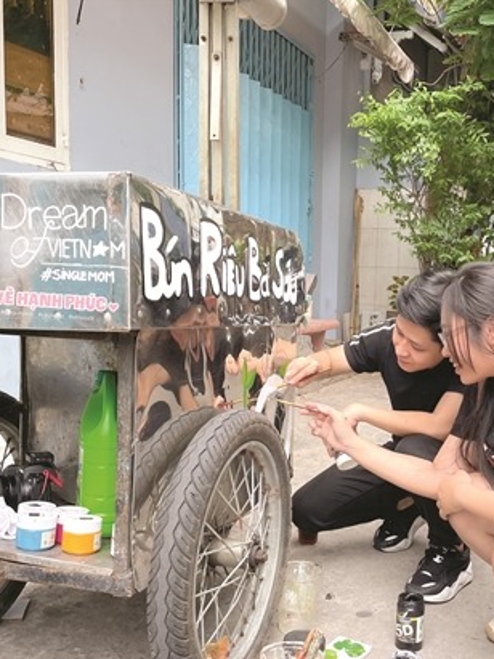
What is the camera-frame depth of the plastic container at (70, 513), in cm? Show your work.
Edges: (87, 509), (56, 543)
True size across the view ≈ 11.6 cm
Size in the image = √((87 - 56)² + (543 - 509)²) = 46 px
Focal length ≈ 770 px
Distance from the camera = focal length · true size / size in the image = 770 · 11.6 / 46 = 194.2 cm
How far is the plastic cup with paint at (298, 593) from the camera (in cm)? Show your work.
Edges: (303, 560), (296, 630)
True size across the view ≈ 22.1 cm
Size in the image = √((303 - 296)² + (630 - 560)²) = 70 px
Distance from the camera = focal length · true size / size in the image = 770 · 22.1 / 70 = 243.1 cm
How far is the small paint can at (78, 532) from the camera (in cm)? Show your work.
Edges: (81, 513), (81, 556)
True size across the view ≈ 10.3 cm
Size in the image = 556 - 513 = 43 px
Distance from the camera = focal length · true size / size in the image = 770 · 10.3 / 43 = 184.4 cm
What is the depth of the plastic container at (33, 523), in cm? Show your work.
Edges: (36, 501), (36, 551)
True size across the view ≈ 12.3 cm
Size in the image = 551 - 501 = 50 px
Distance from the camera = focal length · true size / size in the image = 770 · 12.3 / 50 = 189.4 cm
